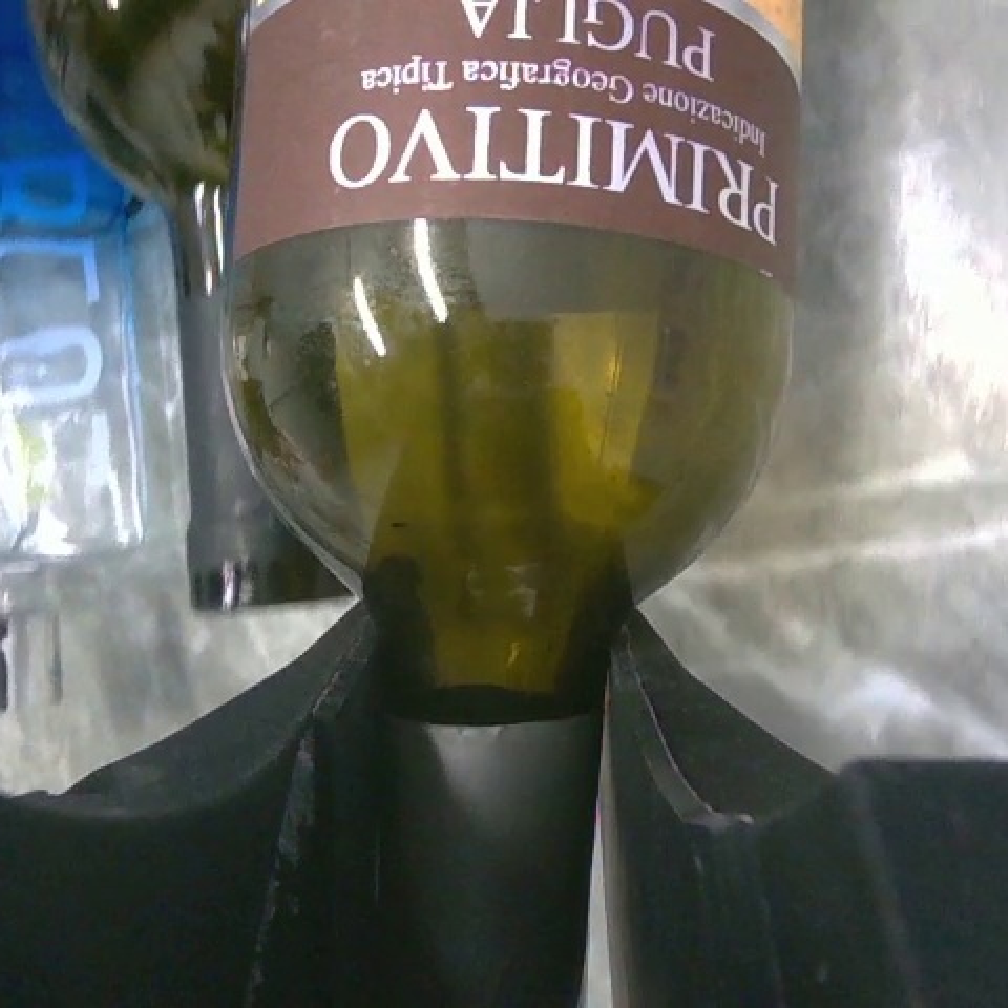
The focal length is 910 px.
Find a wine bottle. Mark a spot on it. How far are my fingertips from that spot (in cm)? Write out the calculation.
Where the fingertips would meet: at (501, 614), depth: about 14.9 cm
Wine bottle: at (517, 158), depth: about 9.3 cm
Ahead = object depth - fingertip depth = 9.3 - 14.9 = -5.6 cm
Right of the fingertips: about 0.4 cm
Down from the fingertips: about -5.4 cm
Straight-line distance = sqrt(ahead^2 + right^2 + down^2) = sqrt((-5.6)^2 + 0.4^2 + (-5.4)^2) = 7.8 cm
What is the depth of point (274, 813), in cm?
7.4
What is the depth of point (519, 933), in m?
0.108
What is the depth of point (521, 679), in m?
0.111
